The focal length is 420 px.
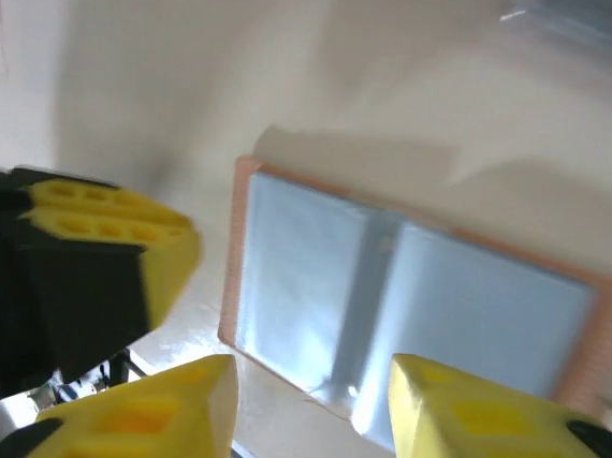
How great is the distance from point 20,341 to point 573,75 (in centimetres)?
19.3

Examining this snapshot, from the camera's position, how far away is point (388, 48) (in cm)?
15.0

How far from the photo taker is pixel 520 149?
134mm

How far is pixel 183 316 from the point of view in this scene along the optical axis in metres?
0.259

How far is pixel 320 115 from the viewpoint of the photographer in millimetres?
172

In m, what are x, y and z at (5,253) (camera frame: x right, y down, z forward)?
(-0.090, 0.007, 0.126)

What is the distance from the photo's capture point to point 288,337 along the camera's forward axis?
20.5 cm

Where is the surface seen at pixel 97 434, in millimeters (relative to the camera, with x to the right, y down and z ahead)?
(-30, 30, 61)

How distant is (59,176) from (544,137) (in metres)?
0.183

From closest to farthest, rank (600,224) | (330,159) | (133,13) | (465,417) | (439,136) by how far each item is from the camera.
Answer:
(465,417) < (600,224) < (439,136) < (330,159) < (133,13)

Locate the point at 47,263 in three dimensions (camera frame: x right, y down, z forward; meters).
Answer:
(-0.079, 0.010, 0.128)

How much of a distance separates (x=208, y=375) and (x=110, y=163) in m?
0.224

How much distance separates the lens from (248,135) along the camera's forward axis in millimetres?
196

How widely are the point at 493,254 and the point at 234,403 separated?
0.096m

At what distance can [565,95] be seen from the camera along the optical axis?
124 millimetres

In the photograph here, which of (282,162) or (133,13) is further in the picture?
(133,13)

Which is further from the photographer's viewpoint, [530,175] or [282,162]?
[282,162]

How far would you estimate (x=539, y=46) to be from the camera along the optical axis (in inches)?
4.90

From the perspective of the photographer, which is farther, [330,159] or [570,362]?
[330,159]

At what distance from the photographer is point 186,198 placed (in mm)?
231

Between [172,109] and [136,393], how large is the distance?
17.9cm

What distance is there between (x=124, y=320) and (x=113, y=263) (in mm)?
24

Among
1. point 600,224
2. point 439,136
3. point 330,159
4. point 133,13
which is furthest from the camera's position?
point 133,13
